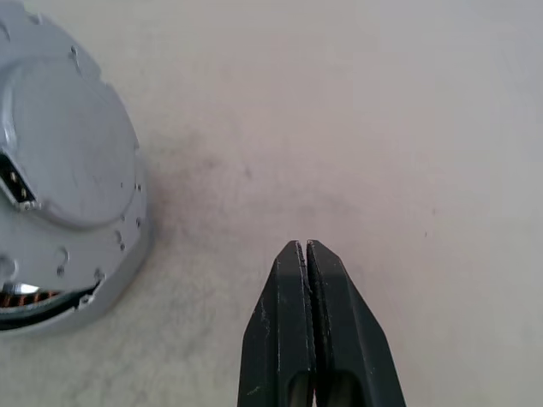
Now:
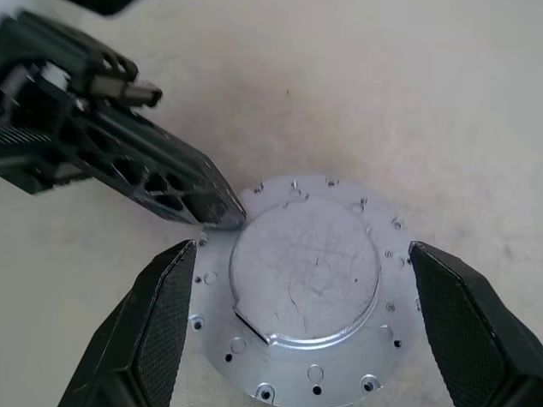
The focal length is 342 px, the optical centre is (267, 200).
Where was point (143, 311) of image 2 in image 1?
on the gripper
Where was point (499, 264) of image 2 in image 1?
[209, 189]
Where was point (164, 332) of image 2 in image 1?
on the gripper
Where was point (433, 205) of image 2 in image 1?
[160, 151]
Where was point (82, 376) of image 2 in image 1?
on the gripper
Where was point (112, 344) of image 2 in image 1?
on the gripper
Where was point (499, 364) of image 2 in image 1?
on the gripper
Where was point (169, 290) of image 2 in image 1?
on the gripper
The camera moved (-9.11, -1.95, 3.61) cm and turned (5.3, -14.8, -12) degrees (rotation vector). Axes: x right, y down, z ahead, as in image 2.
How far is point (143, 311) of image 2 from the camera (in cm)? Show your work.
In image 1: it moves with the camera, so can't triangulate
Estimated depth: about 6.8 cm
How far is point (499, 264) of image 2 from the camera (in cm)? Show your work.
In image 1: (209, 189)
Lens distortion: small
Without the rotation = (209, 189) rotated by (-5.3, 14.8, 12) degrees = (298, 218)
Parallax in x = 298 - 499 = -201 px
Pixels from centre = 298 - 267 = 31 px
Depth = (focal length * move right - pixels from centre * move ahead) / parallax = (342 * (-9.11) - 31 * 3.61) / (-201) = (-3115.62 - 111.91) / (-201) = -3227.53 / (-201) = 16.1 cm
